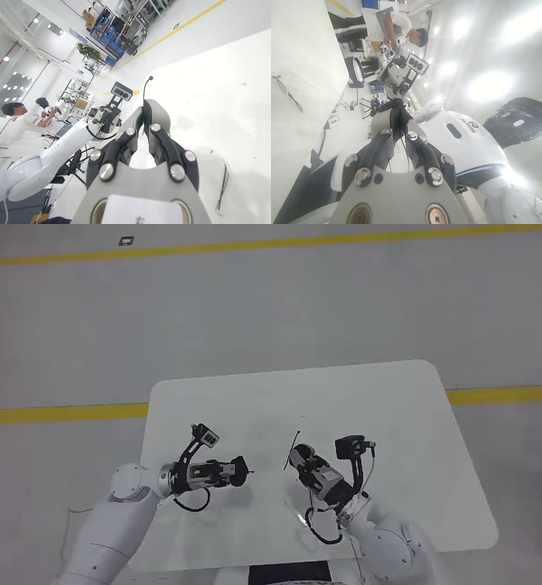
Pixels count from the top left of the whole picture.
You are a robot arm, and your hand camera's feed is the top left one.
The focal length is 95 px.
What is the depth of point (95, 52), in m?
4.850
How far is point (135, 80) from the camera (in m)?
2.615
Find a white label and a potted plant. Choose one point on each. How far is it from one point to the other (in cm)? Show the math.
White label: at (139, 208), depth ≈ 4.6 cm
Potted plant: at (90, 53), depth ≈ 484.5 cm
Gap in the image plane ≈ 382.9 cm
Depth gap = 484.5 − 4.6 = 479.9 cm
Total distance = √(gap in the image plane² + depth gap²) = √(382.9² + 479.9²) = 613.9 cm
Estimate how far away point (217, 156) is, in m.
0.241
